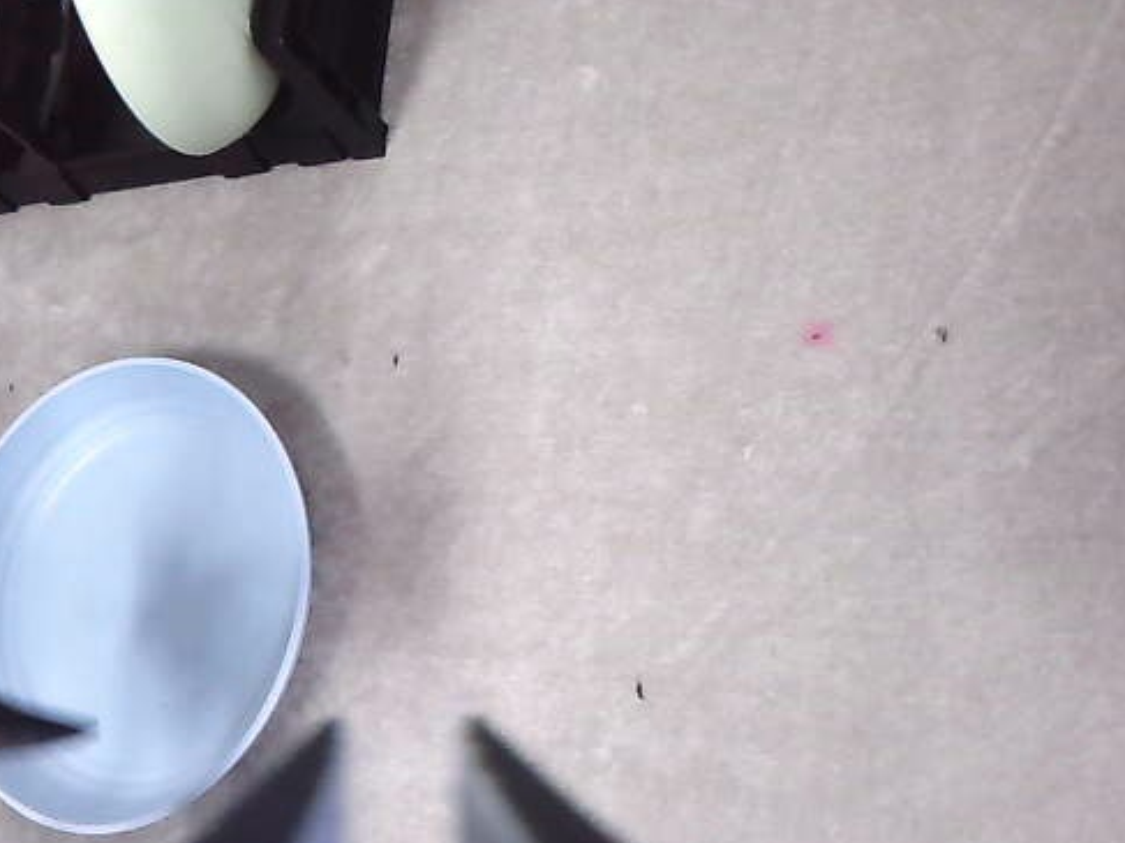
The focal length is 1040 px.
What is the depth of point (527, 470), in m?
0.388
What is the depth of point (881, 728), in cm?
32.0
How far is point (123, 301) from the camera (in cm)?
49.8
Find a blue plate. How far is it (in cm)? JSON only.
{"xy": [125, 569], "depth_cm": 46.7}
